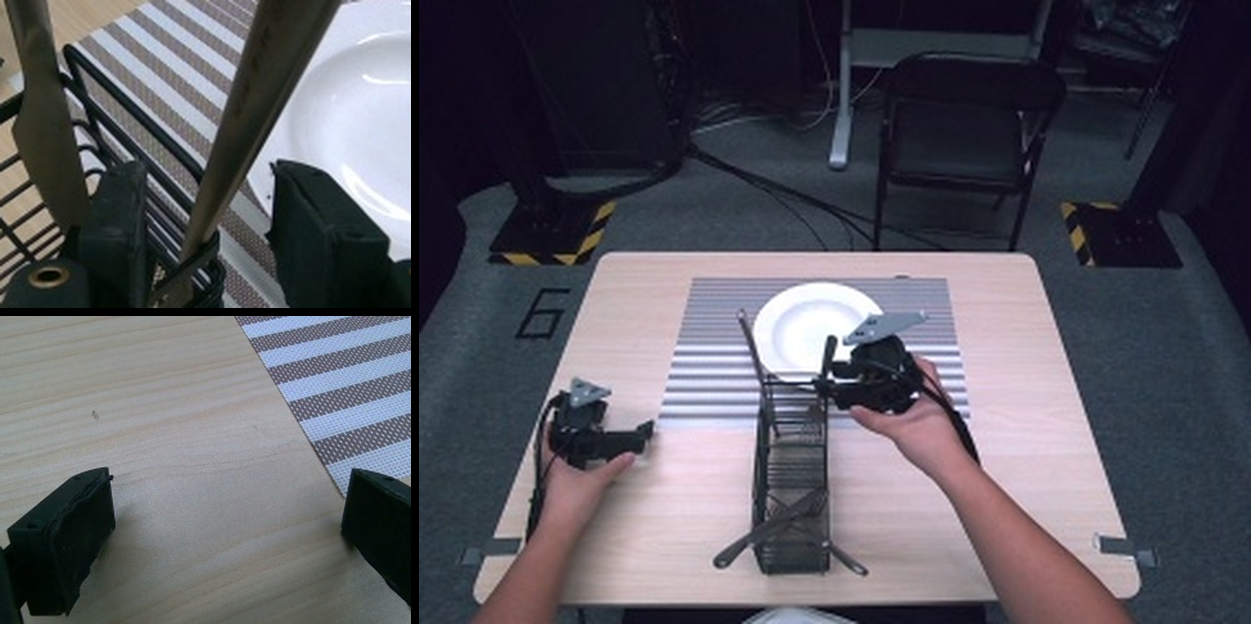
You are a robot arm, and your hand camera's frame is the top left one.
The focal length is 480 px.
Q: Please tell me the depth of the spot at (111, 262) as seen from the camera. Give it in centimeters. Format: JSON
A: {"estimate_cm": 7.0}
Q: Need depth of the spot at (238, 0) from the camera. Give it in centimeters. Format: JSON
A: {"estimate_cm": 38.1}
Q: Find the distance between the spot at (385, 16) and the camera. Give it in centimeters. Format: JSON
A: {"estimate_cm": 31.3}
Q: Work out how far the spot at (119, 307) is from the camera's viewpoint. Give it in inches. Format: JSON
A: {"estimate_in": 2.8}
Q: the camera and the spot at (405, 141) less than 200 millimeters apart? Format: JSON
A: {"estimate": false}
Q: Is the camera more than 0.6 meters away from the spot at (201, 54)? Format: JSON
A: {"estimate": false}
